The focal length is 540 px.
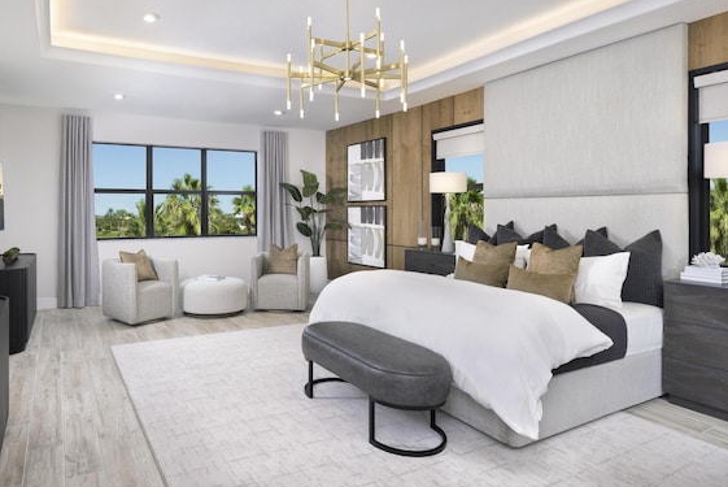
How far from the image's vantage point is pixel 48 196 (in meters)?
6.71

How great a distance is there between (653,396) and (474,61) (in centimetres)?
313

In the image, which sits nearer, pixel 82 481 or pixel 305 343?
pixel 82 481

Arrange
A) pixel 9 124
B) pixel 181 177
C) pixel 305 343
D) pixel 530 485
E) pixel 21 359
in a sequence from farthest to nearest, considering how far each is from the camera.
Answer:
1. pixel 181 177
2. pixel 9 124
3. pixel 21 359
4. pixel 305 343
5. pixel 530 485

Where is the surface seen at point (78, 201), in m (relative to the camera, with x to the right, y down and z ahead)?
(-3.56, -0.52, 6.75)

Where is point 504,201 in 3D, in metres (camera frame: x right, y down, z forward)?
(1.34, -0.40, 5.11)

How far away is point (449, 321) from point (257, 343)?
2461mm

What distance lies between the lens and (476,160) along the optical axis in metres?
5.90

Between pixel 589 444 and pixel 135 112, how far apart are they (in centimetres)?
646

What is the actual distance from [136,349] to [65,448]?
78.3 inches

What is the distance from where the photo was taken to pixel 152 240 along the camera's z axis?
24.3ft

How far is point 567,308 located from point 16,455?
117 inches

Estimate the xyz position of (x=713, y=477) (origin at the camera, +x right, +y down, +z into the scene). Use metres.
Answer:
(1.61, 1.08, 2.48)

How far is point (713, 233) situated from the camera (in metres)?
3.71

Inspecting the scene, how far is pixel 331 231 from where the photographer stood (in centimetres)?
845

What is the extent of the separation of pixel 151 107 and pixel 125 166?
1.60m

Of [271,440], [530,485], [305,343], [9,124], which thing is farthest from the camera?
[9,124]

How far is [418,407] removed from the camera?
2.66m

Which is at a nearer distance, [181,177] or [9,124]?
[9,124]

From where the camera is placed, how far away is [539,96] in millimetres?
4704

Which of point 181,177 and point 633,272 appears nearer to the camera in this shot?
point 633,272

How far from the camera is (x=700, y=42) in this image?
3.61 m

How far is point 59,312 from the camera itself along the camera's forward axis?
649 centimetres
